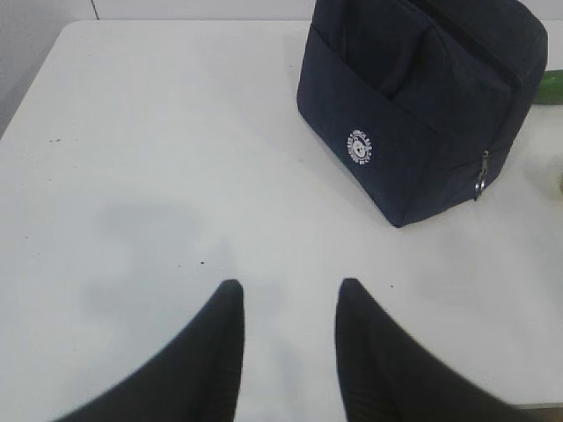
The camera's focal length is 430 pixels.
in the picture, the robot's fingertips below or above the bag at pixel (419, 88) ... below
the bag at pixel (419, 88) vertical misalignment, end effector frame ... up: 32 millimetres
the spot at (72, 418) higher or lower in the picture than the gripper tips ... lower
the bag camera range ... 351 millimetres
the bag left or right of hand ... right
